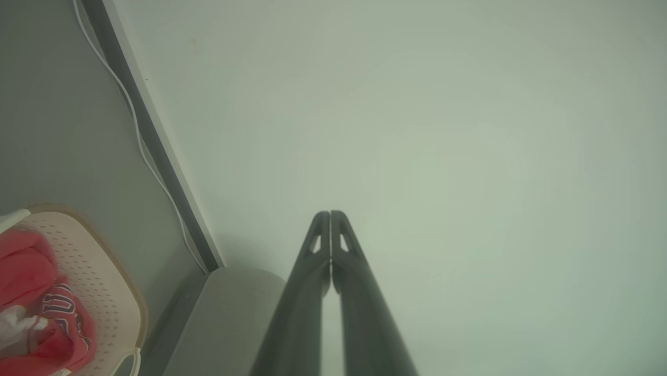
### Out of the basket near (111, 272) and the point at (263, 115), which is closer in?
the basket near (111, 272)

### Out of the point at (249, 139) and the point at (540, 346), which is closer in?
the point at (249, 139)

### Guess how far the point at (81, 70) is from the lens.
0.504 meters

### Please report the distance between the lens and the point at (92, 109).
0.524 meters

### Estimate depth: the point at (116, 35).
0.540 meters

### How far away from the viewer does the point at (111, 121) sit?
0.572 meters

